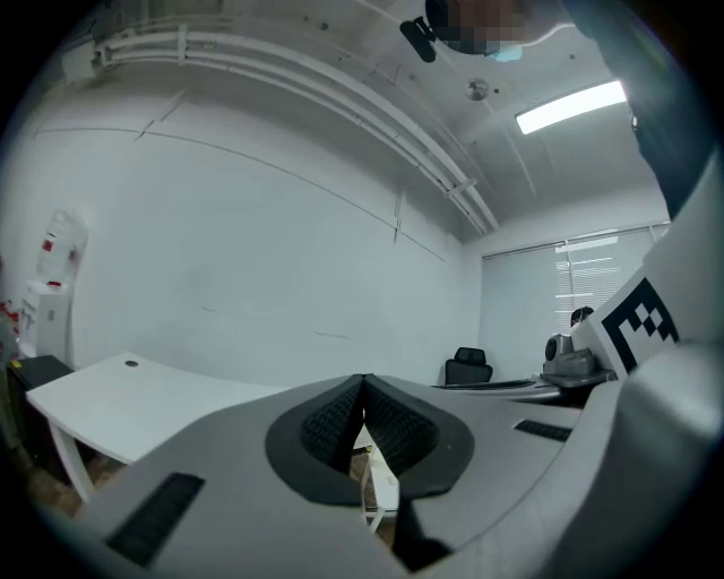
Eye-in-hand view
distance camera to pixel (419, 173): 178.8 centimetres
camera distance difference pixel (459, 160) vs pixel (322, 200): 46.1 centimetres
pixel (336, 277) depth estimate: 116.0 centimetres
